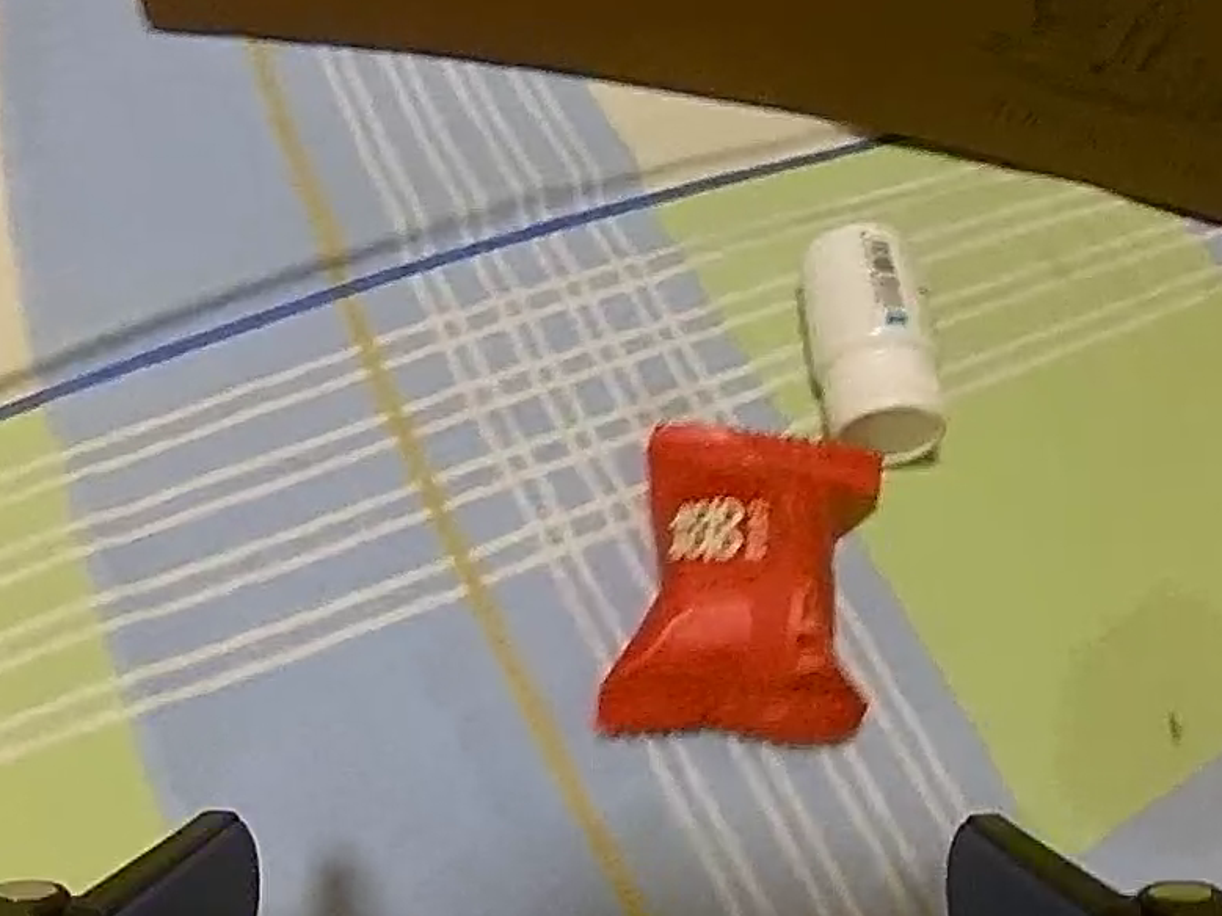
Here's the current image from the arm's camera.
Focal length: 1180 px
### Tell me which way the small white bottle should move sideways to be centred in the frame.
left

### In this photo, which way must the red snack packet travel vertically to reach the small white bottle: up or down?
up

